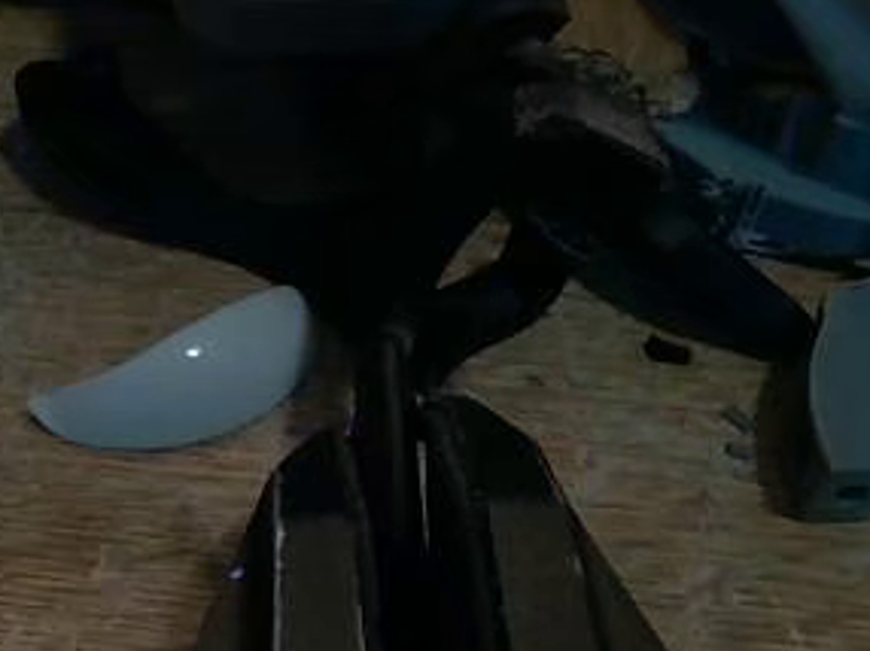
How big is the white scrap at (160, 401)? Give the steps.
True span: about 2.8 cm
Opposite edges: (75, 443), (311, 329)
Span in pixels = sqrt((311 - 75)^2 + (443 - 329)^2) = 262 px
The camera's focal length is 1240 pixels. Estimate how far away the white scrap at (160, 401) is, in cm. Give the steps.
Depth = focal length * true span / span in pixels = 1240 * 2.8 / 262 = 13.3 cm
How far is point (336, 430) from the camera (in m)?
0.10
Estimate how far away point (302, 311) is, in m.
0.13
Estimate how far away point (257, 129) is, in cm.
16.9
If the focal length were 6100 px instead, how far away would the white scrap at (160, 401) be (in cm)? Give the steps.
Depth = focal length * true span / span in pixels = 6100 * 2.8 / 262 = 65.2 cm
